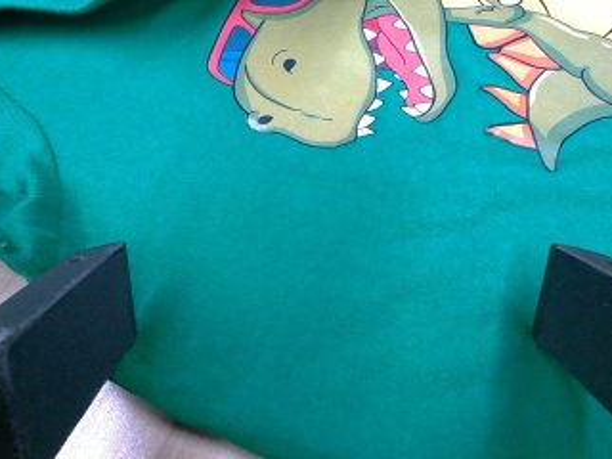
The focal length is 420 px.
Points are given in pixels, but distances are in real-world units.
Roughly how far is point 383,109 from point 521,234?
0.052 m

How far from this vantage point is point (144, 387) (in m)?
0.090

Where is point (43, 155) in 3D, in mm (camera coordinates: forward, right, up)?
(111, -72, 20)

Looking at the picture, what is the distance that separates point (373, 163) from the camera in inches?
4.60

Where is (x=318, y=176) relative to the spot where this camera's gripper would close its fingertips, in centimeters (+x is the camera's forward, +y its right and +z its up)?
(0.1, -0.4, 2.2)

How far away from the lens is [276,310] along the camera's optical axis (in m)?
0.097

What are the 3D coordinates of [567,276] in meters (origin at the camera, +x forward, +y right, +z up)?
(0.077, 0.048, -0.009)

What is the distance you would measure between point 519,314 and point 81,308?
93 mm

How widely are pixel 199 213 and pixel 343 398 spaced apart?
0.188ft

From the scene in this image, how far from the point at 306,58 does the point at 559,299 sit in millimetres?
101

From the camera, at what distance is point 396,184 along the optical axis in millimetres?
114

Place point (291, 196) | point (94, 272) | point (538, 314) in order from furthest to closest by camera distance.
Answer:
point (291, 196) → point (538, 314) → point (94, 272)

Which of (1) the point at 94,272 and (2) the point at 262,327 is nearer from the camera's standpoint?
(1) the point at 94,272

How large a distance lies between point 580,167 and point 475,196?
3.3cm

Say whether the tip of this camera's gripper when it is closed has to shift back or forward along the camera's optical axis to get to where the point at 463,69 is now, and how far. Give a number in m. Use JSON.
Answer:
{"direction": "forward", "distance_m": 0.020}

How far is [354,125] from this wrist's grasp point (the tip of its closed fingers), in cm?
4.0

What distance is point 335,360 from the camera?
9.3cm

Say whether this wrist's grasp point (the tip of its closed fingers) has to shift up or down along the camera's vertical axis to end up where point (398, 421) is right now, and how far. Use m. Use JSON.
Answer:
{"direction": "down", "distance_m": 0.033}

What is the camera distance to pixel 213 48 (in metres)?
0.136

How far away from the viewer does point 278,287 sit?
100mm

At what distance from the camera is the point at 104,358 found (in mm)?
70

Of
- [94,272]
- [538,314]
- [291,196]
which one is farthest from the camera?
[291,196]

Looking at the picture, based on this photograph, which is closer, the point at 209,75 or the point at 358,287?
the point at 358,287

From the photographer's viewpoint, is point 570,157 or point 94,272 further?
point 570,157

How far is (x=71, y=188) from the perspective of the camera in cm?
10.9

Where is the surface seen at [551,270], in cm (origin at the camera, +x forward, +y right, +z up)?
(8.2, 4.8, -0.8)

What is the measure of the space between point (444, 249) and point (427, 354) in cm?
2.7
